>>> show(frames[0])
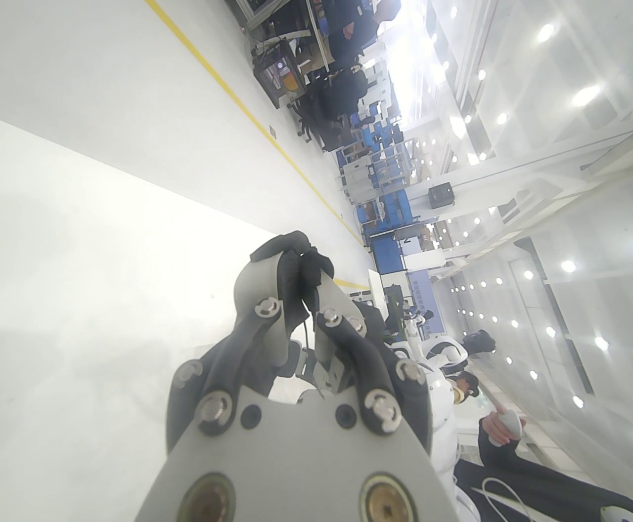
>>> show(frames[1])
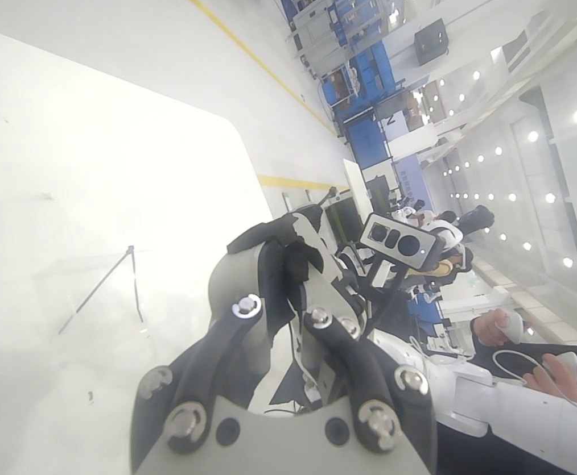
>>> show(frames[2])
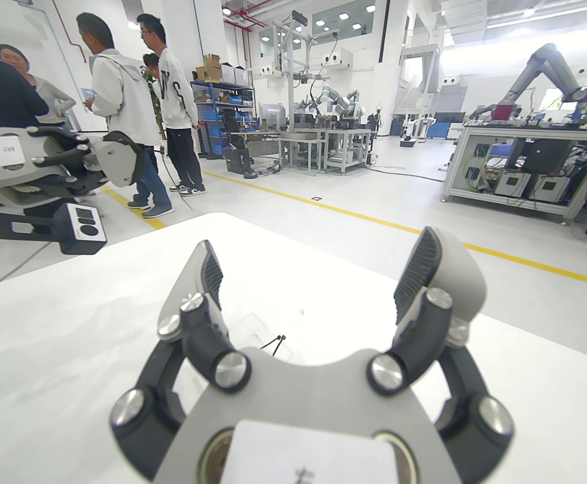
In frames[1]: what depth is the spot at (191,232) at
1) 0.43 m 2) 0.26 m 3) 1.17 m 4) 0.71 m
1)
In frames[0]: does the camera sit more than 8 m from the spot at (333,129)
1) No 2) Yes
1)
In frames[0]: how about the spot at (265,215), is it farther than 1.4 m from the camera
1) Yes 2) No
1)
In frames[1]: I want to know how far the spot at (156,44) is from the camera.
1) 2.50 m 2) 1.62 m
2)
